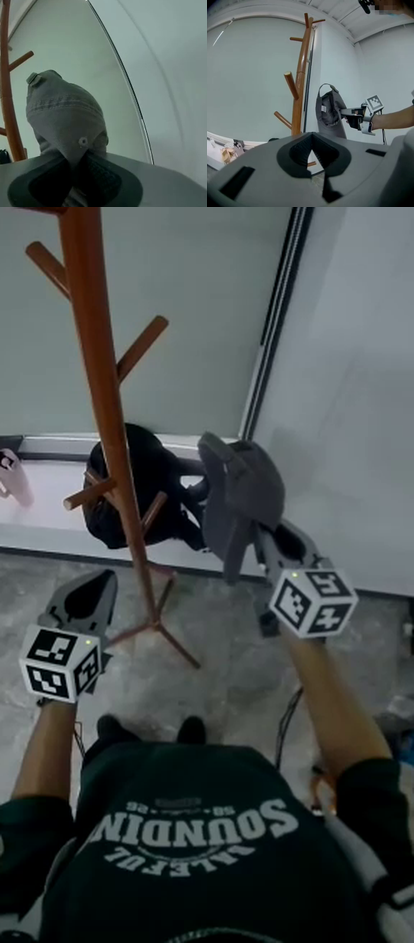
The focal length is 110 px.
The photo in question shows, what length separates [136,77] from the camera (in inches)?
12.70

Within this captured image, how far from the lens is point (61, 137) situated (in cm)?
9.0

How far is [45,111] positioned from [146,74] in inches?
11.77

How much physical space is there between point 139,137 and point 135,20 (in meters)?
0.543

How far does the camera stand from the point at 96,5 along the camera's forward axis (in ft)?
1.053

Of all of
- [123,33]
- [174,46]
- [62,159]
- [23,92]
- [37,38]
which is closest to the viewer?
[62,159]

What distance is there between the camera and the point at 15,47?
37.79 inches

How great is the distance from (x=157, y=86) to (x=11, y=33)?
180.8 cm

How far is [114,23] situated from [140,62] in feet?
0.547

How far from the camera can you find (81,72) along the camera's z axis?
26.17 inches

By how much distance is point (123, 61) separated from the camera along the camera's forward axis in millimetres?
329

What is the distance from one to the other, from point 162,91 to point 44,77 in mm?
307

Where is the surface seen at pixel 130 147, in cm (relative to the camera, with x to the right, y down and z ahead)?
(16.0, 24.8, 60.5)

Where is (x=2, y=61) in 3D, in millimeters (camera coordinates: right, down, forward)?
(-264, -110, 193)

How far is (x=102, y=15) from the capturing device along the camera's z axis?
1.058ft

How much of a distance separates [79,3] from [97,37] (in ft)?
1.142

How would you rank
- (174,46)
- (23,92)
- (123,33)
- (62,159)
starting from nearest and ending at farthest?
(62,159)
(174,46)
(123,33)
(23,92)

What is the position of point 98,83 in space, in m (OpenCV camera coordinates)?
(-0.026, -0.120, 0.630)

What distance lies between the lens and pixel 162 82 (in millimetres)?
297

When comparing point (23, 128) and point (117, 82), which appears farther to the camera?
point (23, 128)

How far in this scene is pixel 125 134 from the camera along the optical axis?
2.001 feet

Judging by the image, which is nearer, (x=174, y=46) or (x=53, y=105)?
(x=53, y=105)

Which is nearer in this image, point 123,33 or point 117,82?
point 123,33
